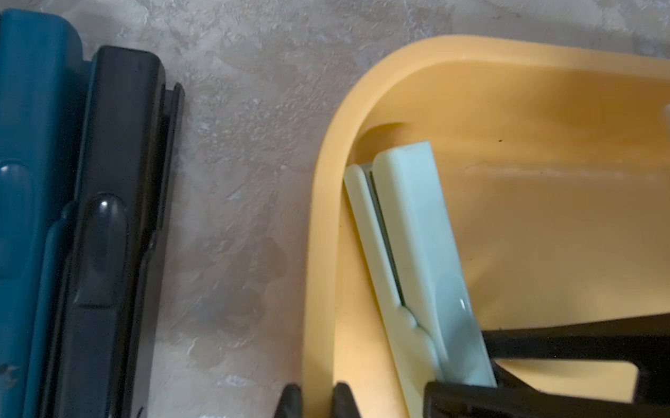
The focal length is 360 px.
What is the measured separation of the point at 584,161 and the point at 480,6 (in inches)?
3.76

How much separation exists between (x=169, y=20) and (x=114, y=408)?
0.147 m

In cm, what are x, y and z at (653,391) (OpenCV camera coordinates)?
(11.2, 6.0, 13.1)

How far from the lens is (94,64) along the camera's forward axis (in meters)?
0.120

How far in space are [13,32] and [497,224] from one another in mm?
207

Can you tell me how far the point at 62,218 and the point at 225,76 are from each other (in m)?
0.085

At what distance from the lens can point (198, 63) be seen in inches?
6.24

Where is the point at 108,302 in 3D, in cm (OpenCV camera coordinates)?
(-7.2, 2.8, 11.3)

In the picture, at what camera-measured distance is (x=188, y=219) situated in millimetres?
151

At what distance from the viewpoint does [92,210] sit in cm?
11.3

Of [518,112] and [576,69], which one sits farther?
[518,112]

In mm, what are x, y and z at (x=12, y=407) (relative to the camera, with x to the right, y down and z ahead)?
(-97, 56, 106)

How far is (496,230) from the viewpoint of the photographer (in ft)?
0.590

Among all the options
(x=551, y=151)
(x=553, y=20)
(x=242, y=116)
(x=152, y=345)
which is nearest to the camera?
(x=152, y=345)

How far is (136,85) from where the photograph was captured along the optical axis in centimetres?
12.0

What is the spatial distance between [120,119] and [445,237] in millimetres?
123

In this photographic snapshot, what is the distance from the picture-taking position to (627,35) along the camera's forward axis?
21.7 cm

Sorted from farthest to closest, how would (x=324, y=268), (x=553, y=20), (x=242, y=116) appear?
(x=553, y=20)
(x=242, y=116)
(x=324, y=268)

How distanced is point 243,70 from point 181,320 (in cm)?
10.7

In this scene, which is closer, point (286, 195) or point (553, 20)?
point (286, 195)

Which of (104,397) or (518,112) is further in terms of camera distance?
(518,112)

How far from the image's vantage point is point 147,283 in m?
0.123

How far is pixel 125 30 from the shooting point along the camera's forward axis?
0.502 ft
